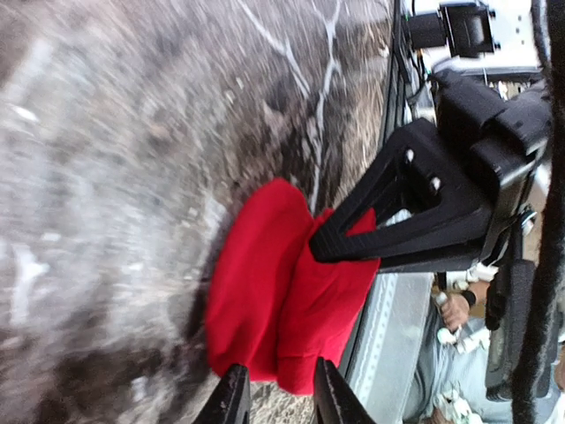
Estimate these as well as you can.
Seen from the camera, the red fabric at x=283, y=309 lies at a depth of 12 cm.
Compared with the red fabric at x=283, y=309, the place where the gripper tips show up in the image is lower.
